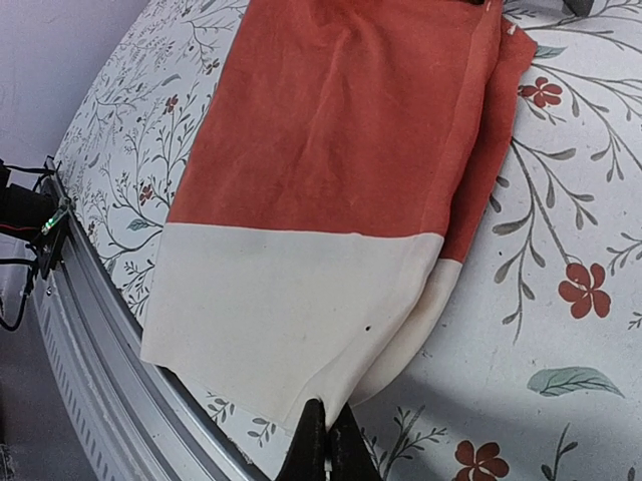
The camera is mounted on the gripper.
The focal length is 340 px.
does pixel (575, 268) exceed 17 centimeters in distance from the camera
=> no
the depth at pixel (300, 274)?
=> around 13.2 centimeters
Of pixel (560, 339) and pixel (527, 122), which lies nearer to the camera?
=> pixel (560, 339)
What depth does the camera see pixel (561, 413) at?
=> around 7.5 centimeters
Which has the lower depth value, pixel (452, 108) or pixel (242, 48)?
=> pixel (452, 108)
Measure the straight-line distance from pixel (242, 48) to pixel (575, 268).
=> around 21.2 centimeters
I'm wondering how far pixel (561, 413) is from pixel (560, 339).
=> around 2.3 centimeters
